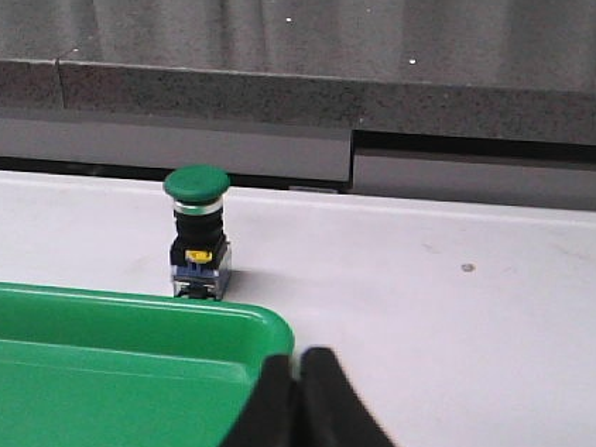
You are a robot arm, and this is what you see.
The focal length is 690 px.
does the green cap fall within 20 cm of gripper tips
no

